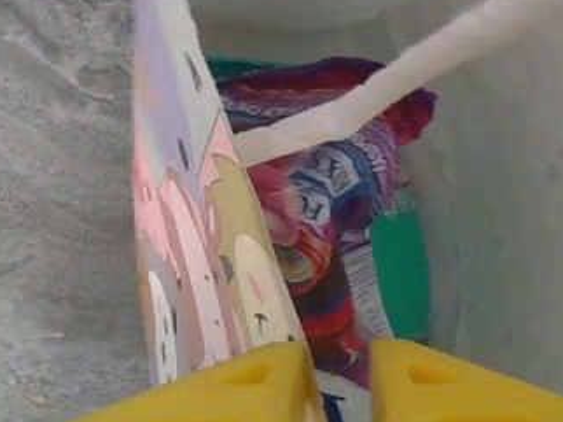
Prompt: Are my finger tips less than 2in off from the purple packet at (319, 203)?
1. No
2. Yes
Response: 1.

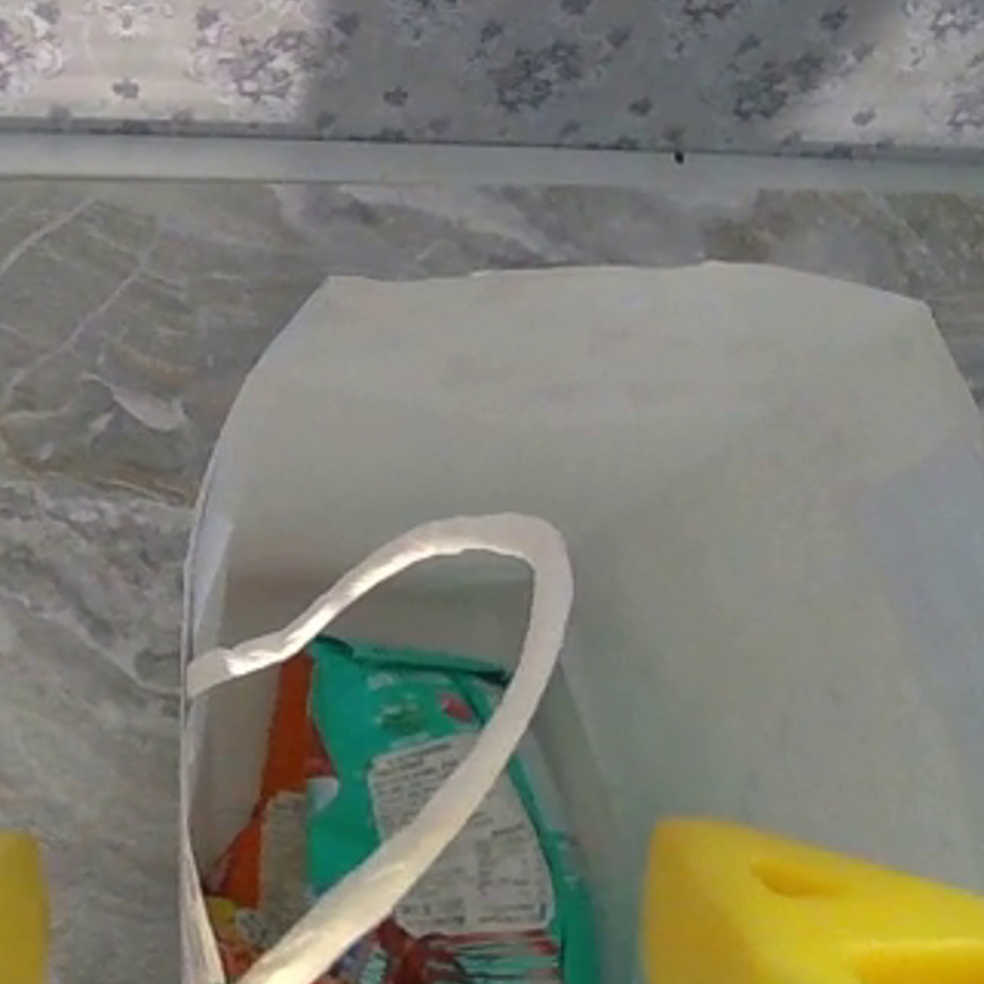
Prompt: Are my finger tips less than 20in off from the open paper bag at (795, 590)?
1. Yes
2. No
Response: 1.

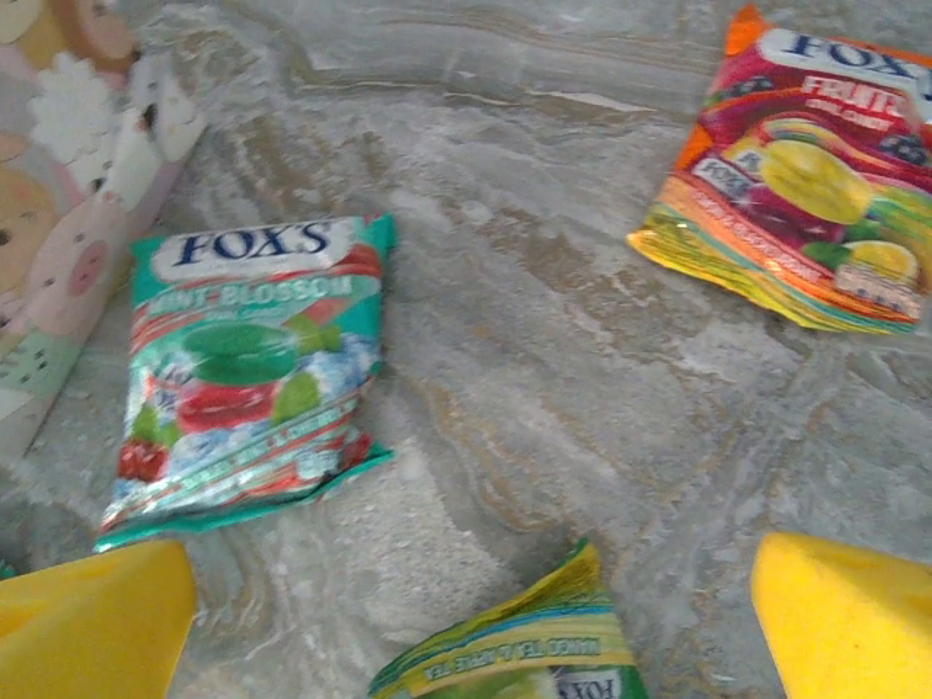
Prompt: Are my finger tips less than 9.5in off from the teal packet at (248, 372)?
1. Yes
2. No
Response: 1.

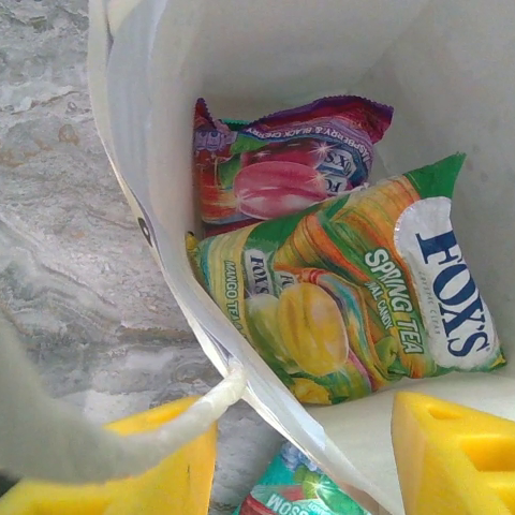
Prompt: Are my finger tips less than 11in off from the raspberry-purple packet at (291, 161)?
1. No
2. Yes
Response: 2.

